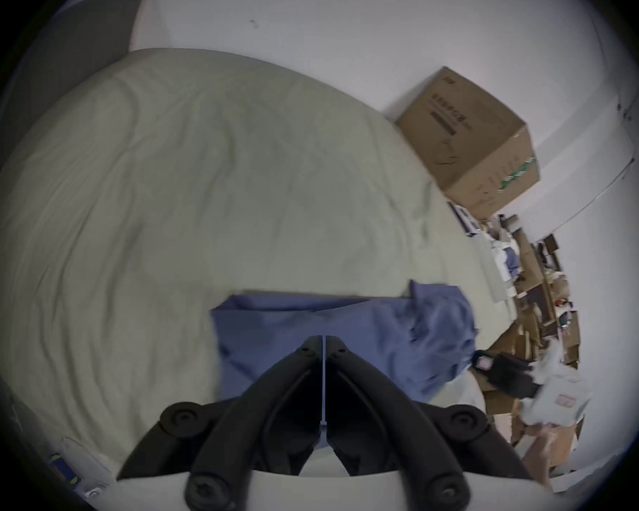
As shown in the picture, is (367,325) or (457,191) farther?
(457,191)

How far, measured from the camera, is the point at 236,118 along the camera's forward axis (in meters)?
0.308

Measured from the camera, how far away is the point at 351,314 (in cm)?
21.3

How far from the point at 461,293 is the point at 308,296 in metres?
0.337

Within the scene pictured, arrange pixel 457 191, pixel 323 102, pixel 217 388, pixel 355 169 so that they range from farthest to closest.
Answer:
pixel 457 191 → pixel 323 102 → pixel 355 169 → pixel 217 388

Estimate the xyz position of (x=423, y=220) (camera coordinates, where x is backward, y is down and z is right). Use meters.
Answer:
(-0.465, -0.090, 0.266)

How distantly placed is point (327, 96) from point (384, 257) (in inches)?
27.44

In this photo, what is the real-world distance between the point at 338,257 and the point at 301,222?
2.72 inches

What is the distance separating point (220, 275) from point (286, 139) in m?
0.292

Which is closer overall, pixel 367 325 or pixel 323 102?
pixel 367 325

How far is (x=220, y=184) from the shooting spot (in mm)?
233

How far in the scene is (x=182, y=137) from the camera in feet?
0.759

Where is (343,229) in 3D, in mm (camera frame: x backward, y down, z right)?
(-301, -40, 36)

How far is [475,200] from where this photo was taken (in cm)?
76.5

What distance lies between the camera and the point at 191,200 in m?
0.203

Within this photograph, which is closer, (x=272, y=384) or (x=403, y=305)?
(x=272, y=384)

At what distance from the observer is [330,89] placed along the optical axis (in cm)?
70.8

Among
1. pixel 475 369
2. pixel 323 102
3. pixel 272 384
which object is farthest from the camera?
pixel 323 102

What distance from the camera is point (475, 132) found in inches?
21.92

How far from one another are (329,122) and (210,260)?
0.489 meters

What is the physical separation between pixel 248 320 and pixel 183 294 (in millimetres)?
70

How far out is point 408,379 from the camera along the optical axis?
0.212 meters

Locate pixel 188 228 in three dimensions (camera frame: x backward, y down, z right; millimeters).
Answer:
(-190, -29, -144)
